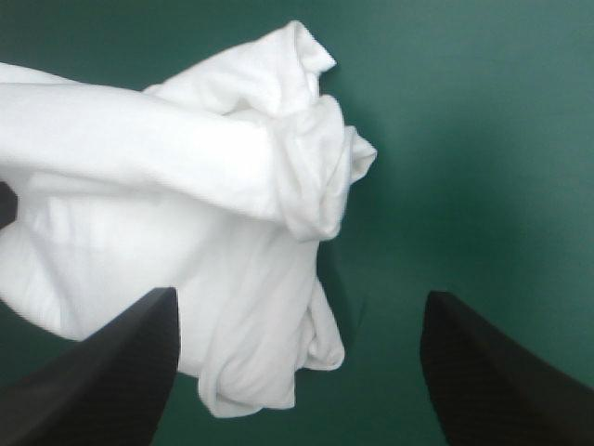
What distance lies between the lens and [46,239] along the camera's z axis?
8.42 inches

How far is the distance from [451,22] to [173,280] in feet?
0.50

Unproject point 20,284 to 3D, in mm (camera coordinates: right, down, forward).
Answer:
(-136, 41, 229)

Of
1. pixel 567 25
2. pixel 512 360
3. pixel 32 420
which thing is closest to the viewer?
pixel 32 420

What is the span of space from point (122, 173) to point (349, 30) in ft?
0.36

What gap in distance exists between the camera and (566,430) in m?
0.06

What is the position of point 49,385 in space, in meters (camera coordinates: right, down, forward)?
(-0.040, 0.030, 0.075)

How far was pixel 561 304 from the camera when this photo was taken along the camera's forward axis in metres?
0.17

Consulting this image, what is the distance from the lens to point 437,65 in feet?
0.60

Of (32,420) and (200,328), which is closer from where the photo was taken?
(32,420)

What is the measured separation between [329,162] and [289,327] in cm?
7.4

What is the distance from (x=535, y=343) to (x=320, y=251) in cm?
9.2

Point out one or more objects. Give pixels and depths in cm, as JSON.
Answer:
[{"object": "T-shirt", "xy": [186, 186], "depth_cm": 17.3}]

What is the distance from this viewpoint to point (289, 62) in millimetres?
179

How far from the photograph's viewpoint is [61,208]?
207 millimetres

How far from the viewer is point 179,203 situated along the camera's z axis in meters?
0.19

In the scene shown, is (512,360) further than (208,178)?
No

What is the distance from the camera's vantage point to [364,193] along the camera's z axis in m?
0.20
